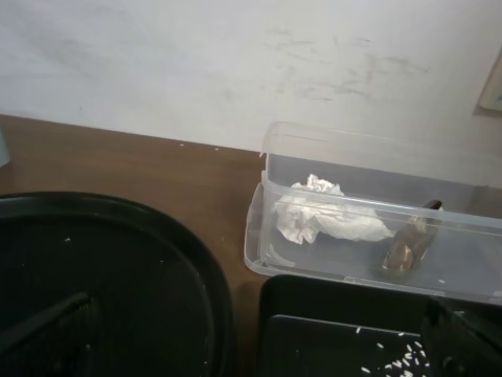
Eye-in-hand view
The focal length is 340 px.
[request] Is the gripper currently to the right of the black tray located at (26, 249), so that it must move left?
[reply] yep
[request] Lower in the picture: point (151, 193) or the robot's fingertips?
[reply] the robot's fingertips
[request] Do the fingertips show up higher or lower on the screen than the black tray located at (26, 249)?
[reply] lower
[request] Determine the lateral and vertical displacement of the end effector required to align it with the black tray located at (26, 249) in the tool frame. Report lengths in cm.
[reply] left by 23.3 cm and down by 12.6 cm
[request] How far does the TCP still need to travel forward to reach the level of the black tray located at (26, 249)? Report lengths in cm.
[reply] 20.8 cm
